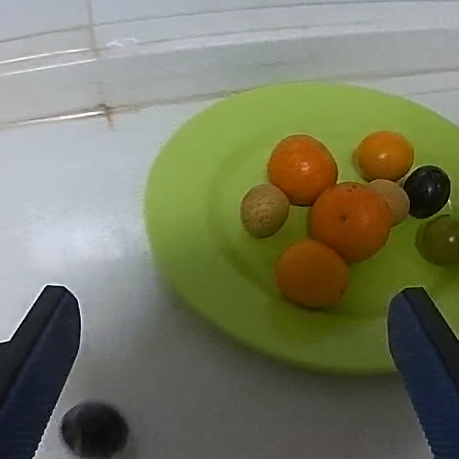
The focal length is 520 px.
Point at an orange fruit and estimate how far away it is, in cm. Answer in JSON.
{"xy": [313, 274], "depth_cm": 23.3}
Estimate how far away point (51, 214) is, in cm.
29.6
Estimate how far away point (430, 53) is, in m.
0.416
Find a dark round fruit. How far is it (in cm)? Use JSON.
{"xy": [95, 431], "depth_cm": 17.8}
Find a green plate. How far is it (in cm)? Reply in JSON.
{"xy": [213, 159], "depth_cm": 31.4}
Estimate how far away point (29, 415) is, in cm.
8.1
